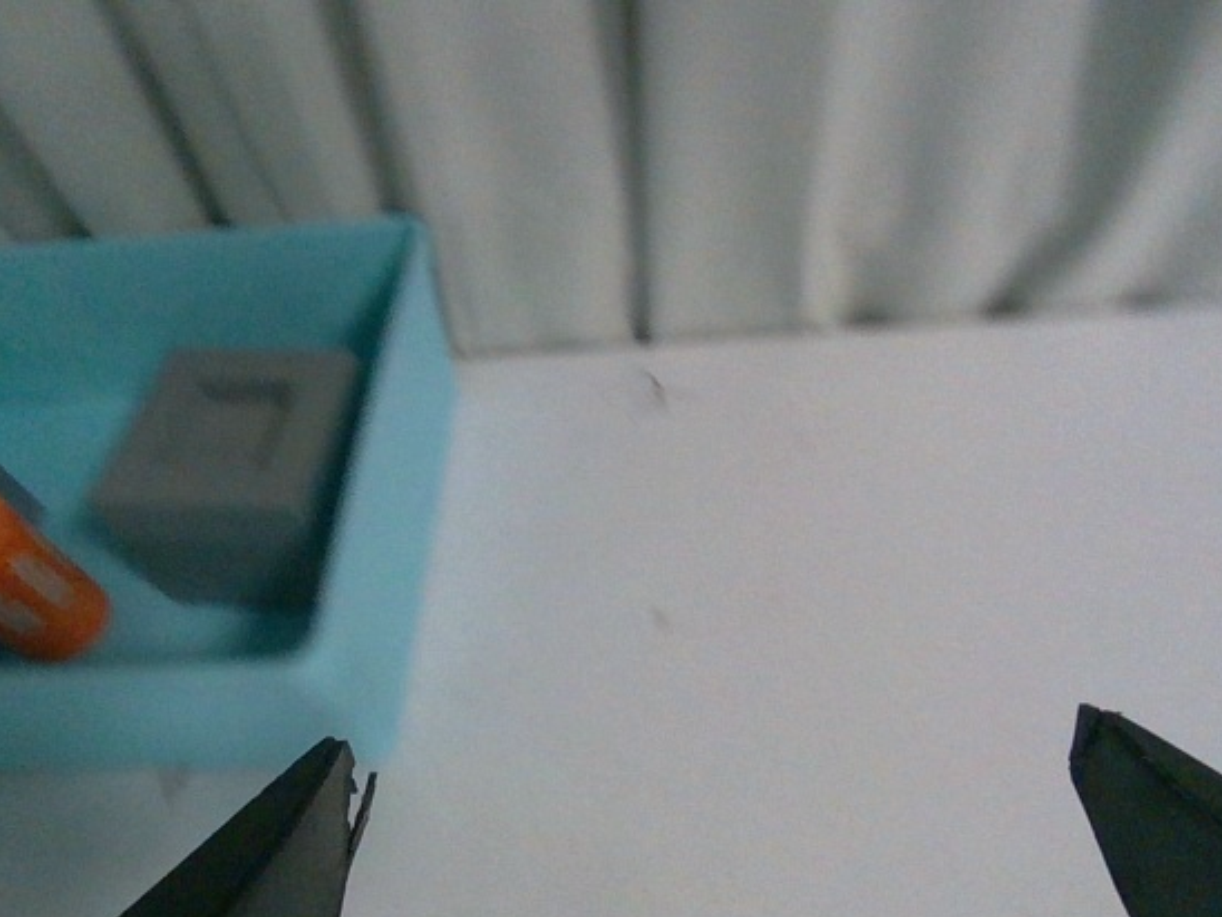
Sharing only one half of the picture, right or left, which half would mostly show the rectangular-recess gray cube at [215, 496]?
left
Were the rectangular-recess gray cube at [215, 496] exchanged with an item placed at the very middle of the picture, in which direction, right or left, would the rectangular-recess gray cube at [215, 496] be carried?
right
